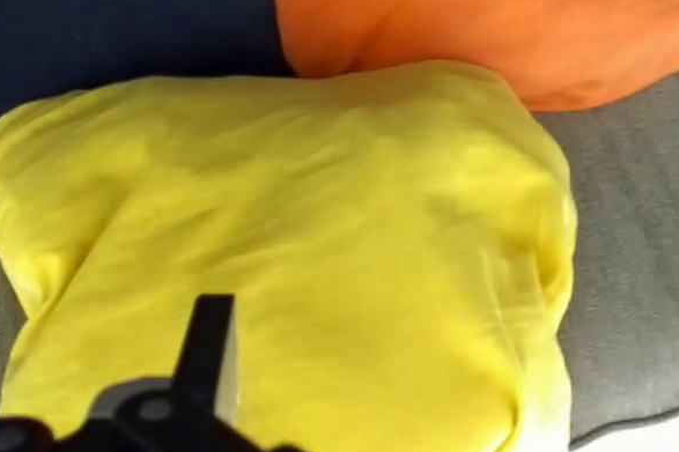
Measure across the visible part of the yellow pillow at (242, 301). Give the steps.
True span ≈ 34.2 cm
Endpoints: (25, 313), (570, 283)
Span in pixels = √((570 - 25)² + (313 - 283)²) = 546 px
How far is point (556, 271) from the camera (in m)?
0.549
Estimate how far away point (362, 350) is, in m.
0.451
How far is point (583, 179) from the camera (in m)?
0.691
